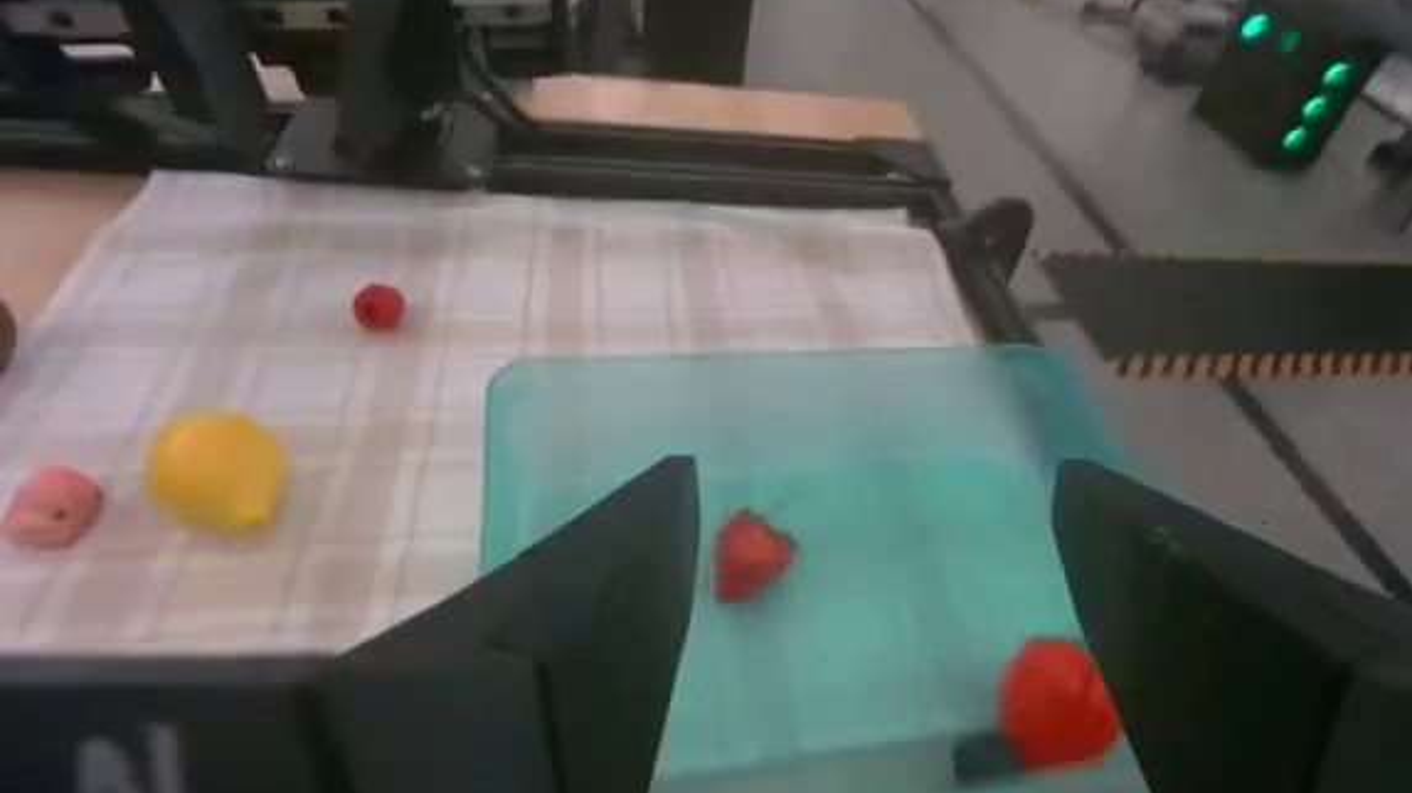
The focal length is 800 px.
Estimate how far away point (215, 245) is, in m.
0.432
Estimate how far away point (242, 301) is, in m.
0.406
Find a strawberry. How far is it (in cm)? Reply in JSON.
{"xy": [752, 552], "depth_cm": 31.8}
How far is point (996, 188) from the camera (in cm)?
247.0
